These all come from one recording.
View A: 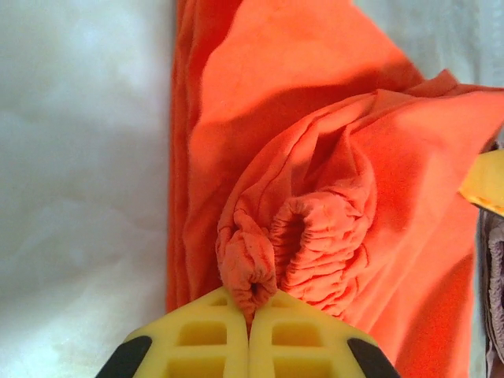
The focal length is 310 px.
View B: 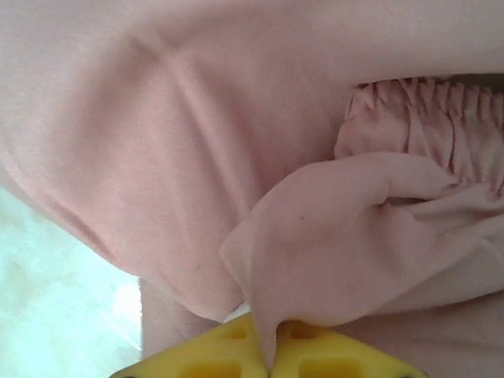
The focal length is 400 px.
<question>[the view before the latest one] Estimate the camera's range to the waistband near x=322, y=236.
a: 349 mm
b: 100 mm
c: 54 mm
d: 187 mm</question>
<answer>b: 100 mm</answer>
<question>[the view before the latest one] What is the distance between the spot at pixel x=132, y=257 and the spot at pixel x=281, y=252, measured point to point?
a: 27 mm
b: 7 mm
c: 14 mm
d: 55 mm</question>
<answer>d: 55 mm</answer>
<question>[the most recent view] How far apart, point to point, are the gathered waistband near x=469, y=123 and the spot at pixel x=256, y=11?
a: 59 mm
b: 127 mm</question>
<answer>a: 59 mm</answer>
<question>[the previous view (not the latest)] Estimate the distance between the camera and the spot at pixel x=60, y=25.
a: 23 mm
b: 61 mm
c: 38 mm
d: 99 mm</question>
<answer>d: 99 mm</answer>
